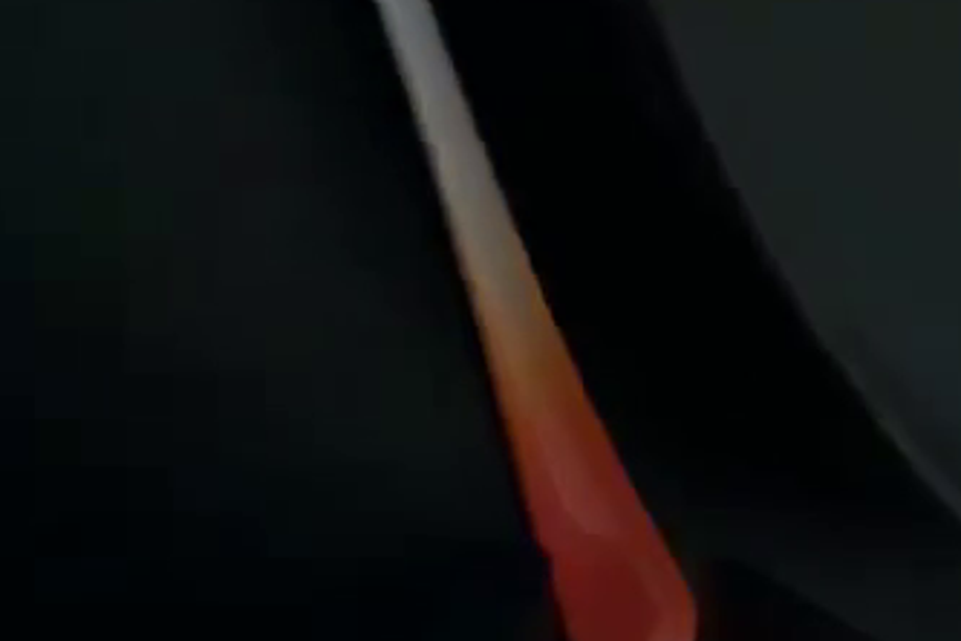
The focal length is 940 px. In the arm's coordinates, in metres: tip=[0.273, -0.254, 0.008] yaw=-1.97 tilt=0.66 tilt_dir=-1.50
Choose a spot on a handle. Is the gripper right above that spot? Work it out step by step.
Handle: pixel (601, 581)
Spot straight below the gripper: (635, 603)
Error right in the image ≈ -0.005 m
Error up in the image ≈ 0.003 m
Image right, in the arm's axes = (cos(yaw), sin(yaw)) = (cos(-1.97), sin(-1.97)) = (-0.389, -0.921)
Image up, in the arm's axes = (-sin(yaw), cos(yaw)) = (0.921, -0.389)
Move = error right · image right + error up · image up = -0.005 · (-0.389, -0.921) + 0.003 · (0.921, -0.389) = (0.005, 0.003) m
Goal = tip + move = (0.273, -0.254) + (0.005, 0.003) = (0.278, -0.251) m
Length of the move = √(0.005² + 0.003²) = 0.006 m
Lined up (within 0.02 m)? 0.006 < 0.02, so yes
